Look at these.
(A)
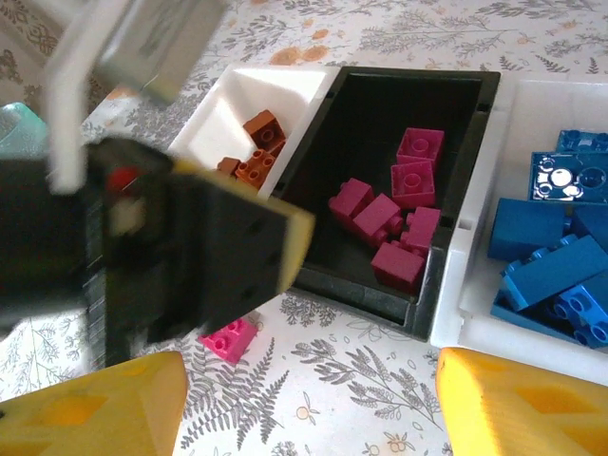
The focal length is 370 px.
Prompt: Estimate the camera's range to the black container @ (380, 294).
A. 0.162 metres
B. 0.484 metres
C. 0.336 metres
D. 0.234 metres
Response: D

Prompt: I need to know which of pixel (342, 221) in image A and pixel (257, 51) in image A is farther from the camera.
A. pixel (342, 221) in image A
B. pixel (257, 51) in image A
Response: B

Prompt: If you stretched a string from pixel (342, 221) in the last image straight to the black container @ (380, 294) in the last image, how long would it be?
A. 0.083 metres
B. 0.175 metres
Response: A

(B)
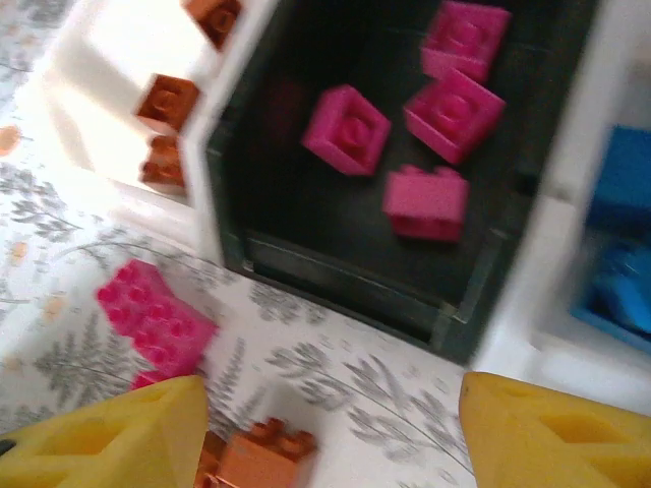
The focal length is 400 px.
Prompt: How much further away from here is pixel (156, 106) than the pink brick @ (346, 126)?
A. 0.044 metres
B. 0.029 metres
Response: A

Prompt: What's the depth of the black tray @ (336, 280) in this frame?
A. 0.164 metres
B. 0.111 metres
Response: A

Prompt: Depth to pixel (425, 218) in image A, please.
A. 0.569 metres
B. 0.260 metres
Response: B

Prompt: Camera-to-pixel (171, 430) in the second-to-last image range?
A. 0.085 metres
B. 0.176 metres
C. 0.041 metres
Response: A

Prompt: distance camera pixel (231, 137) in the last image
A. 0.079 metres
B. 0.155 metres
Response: B

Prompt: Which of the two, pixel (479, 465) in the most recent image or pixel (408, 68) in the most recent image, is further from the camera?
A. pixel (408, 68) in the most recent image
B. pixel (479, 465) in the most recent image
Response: A

